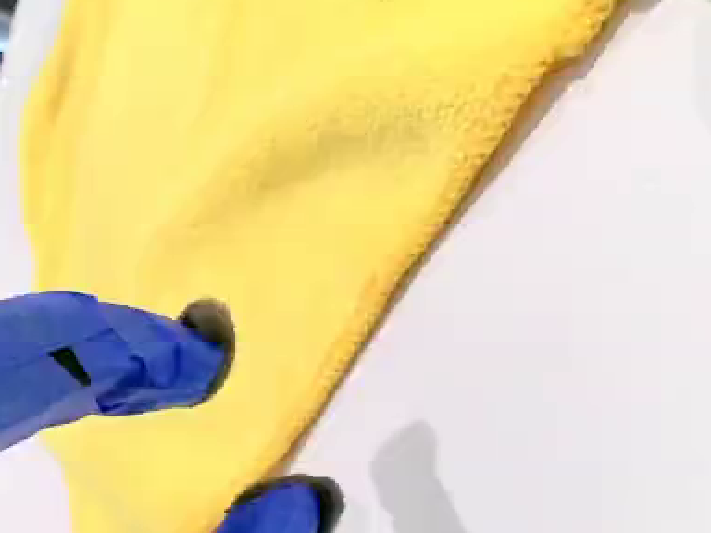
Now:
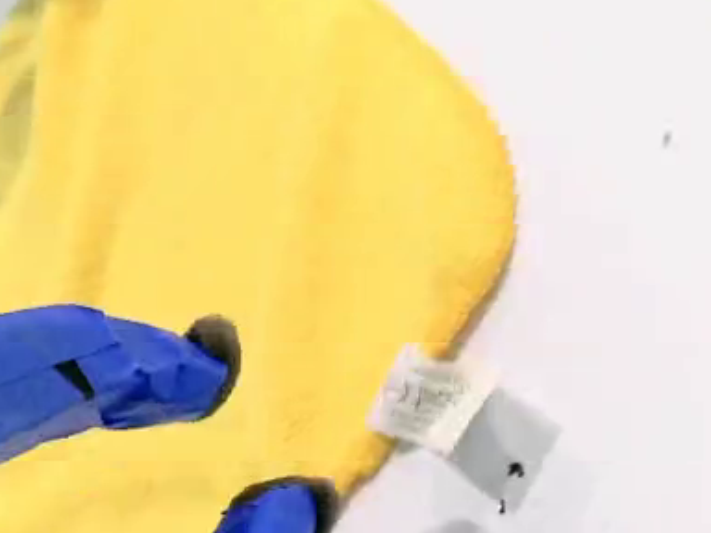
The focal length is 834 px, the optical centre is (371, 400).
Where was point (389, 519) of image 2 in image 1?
[594, 71]
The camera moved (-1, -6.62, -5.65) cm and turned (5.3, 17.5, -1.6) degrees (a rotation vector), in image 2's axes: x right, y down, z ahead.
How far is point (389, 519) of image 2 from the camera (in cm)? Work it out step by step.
Same point in image 1: (594, 71)
Lens distortion: small
With the camera's turn undone = (594, 71) rotated by (-5.3, -17.5, 1.6) degrees = (339, 170)
Parallax in y = 170 − 519 = -349 px
Pixels from centre = 170 − 400 = -230 px
Depth = (focal length × move down − pixels from centre × move ahead) ÷ parallax = (834 × (-6.62) − (-230) × (-5.65)) ÷ (-349) = (-5521.08 − 1299.5) ÷ (-349) = -6820.58 ÷ (-349) = 19.5 cm
